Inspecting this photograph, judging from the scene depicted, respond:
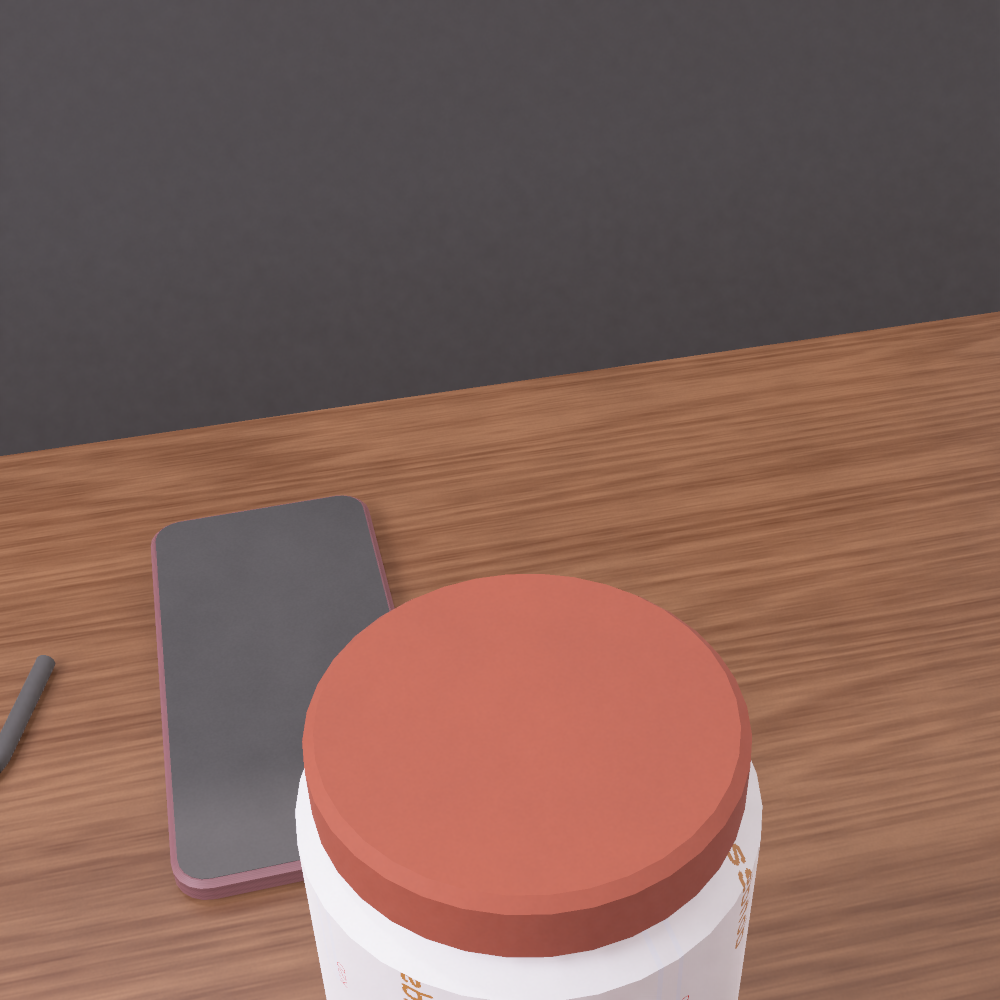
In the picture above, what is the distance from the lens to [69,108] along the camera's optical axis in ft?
2.293

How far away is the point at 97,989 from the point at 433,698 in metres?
0.179

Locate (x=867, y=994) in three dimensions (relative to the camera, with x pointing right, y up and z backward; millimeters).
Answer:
(93, -125, -355)

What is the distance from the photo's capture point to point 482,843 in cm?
21.5

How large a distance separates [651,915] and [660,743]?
0.028m

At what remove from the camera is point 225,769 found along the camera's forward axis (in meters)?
0.407

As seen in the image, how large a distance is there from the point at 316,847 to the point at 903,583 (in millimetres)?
291

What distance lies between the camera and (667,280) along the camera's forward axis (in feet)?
2.747

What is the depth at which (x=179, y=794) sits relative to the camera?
1.313 feet

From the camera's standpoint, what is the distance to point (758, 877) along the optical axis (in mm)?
383

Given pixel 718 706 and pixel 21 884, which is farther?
pixel 21 884

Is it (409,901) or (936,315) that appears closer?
(409,901)

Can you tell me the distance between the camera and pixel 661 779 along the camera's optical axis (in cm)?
22.4

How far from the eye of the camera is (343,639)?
44.8 centimetres

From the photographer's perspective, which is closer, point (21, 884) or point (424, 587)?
point (21, 884)

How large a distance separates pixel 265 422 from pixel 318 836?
1.105 ft

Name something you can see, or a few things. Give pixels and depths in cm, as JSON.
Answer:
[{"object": "jar", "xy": [529, 801], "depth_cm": 22.1}]

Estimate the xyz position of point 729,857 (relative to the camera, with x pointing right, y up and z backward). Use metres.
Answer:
(0.038, -0.059, -0.232)
